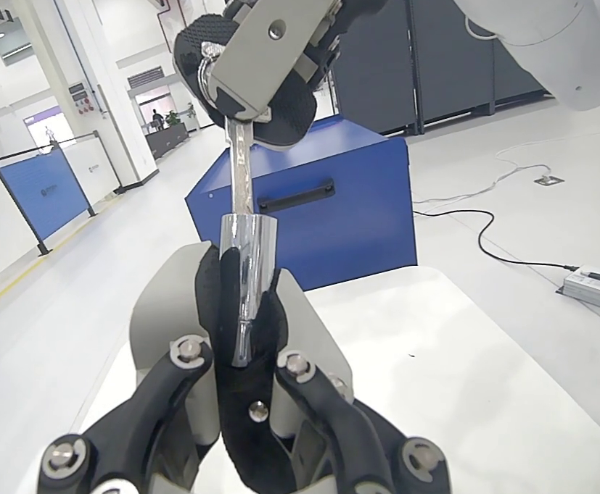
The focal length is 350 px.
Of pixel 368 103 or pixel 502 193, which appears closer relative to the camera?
pixel 502 193

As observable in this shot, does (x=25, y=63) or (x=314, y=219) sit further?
(x=25, y=63)

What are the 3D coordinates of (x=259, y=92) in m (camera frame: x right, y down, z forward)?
(-0.014, -0.053, 0.123)

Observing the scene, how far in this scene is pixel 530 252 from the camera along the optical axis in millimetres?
1673

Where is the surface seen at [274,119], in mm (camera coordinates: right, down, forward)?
(-10, -51, 144)

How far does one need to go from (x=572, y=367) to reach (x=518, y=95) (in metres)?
3.600

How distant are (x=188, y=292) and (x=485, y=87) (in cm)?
433.9

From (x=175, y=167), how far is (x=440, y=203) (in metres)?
5.776

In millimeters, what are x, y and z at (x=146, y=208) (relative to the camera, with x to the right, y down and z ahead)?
(-2003, -513, 4389)

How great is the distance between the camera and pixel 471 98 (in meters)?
3.777

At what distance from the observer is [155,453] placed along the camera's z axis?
0.226ft

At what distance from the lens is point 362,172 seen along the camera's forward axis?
64.0 cm

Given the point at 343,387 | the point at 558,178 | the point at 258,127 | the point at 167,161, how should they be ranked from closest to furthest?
the point at 343,387 → the point at 258,127 → the point at 558,178 → the point at 167,161

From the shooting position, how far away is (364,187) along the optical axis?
0.649 metres

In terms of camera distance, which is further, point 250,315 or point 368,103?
point 368,103

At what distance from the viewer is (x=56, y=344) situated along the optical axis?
6.045 feet

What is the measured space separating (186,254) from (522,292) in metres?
1.610

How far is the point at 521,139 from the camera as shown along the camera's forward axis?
3.081m

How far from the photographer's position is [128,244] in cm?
322.9

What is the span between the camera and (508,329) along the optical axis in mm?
1280

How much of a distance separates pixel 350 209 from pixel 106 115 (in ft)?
19.245

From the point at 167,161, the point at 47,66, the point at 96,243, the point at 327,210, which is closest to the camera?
the point at 327,210

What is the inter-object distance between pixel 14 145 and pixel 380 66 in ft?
17.583
